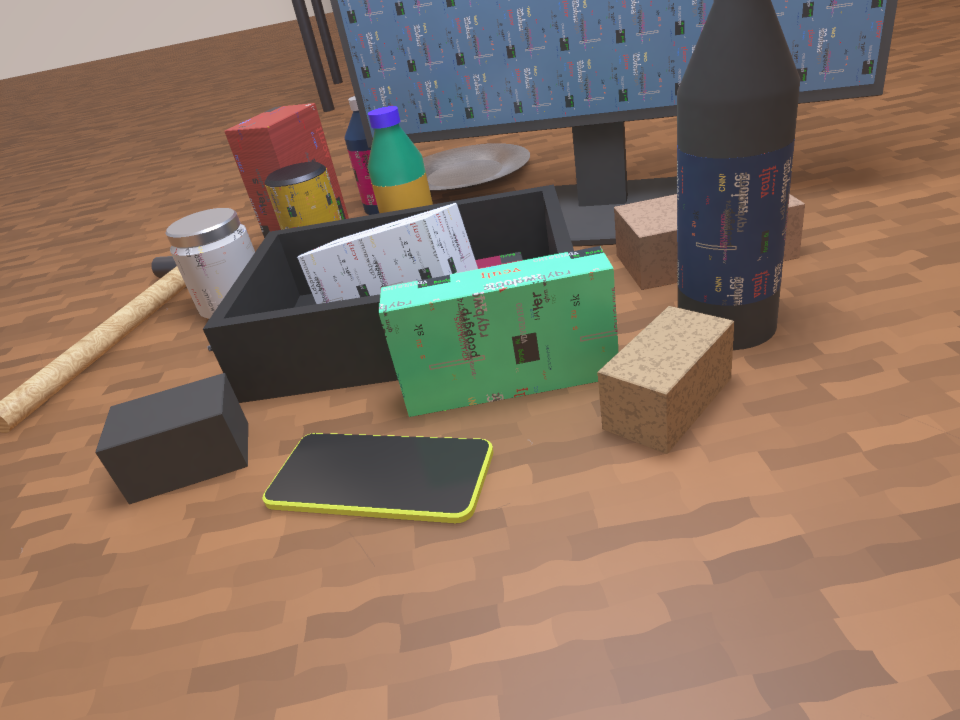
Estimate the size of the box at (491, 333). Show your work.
Actual size ≈ 16.3 cm
Edge pixels: (391, 353), (615, 310)
Size in the image = √((615 − 391)² + (353 − 310)²) = 228 px
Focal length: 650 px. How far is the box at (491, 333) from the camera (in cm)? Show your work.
Depth = focal length × actual size ÷ size in the image = 650 × 16.3 ÷ 228 = 46.5 cm
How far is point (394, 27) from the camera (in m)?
0.698
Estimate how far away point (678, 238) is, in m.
0.493
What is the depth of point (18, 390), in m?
0.590
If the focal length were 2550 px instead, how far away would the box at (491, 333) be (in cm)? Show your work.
Depth = focal length × actual size ÷ size in the image = 2550 × 16.3 ÷ 228 = 182.3 cm
